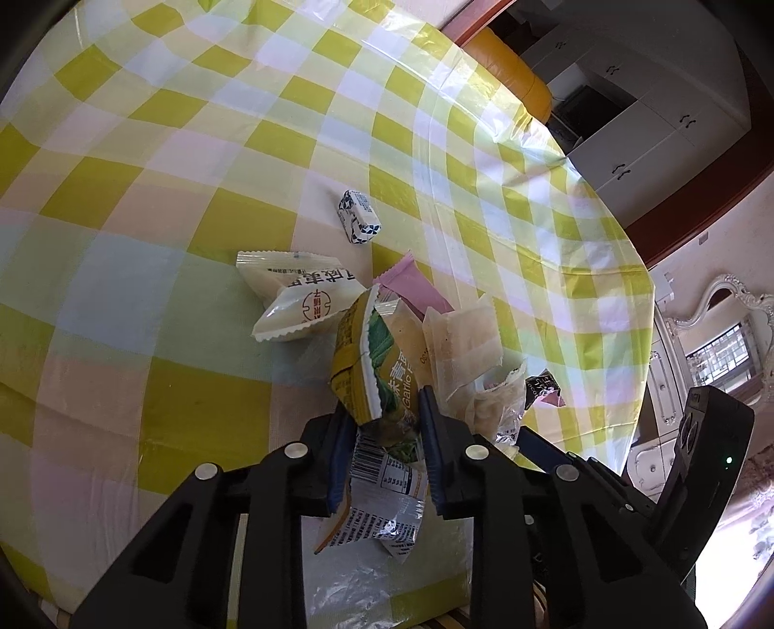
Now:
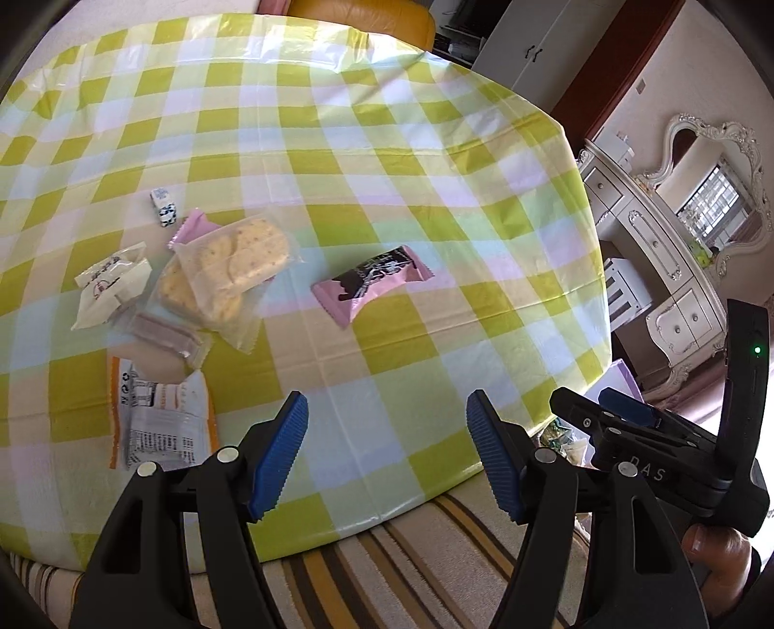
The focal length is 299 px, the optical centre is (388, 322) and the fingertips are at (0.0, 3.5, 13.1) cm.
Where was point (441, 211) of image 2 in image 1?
[552, 330]
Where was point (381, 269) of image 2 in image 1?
[545, 391]
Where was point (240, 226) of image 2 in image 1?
[478, 314]
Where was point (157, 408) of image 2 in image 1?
[412, 497]
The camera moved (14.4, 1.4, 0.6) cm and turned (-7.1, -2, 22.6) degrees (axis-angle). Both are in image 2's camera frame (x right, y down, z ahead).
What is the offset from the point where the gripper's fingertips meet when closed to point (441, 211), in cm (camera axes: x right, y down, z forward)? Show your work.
Match in image 1: (552, 330)
Lens distortion: too large to triangulate
Depth ~ 32.9 cm
Right of the camera ~ 6.3 cm
Down from the camera ~ -13.0 cm
From the fingertips = (right, down, depth) - fingertips = (6.3, -13.0, 32.9) - (0.0, 3.5, 13.1) = (6.3, -16.5, 19.8) cm
Between the fingers? no
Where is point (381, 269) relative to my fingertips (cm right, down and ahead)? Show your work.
Match in image 1: (545, 391)
Lens distortion: too large to triangulate
Depth ~ 20.3 cm
Right of the camera = (x - centre x) * depth / focal length = (381 - 388) * 20.3 / 299 = -0.5 cm
Down from the camera = (y - centre y) * depth / focal length = (269 - 322) * 20.3 / 299 = -3.6 cm
From the fingertips = (right, down, depth) - fingertips = (-0.5, -3.6, 20.3) - (0.0, 3.5, 13.1) = (-0.5, -7.1, 7.2) cm
Between the fingers? no
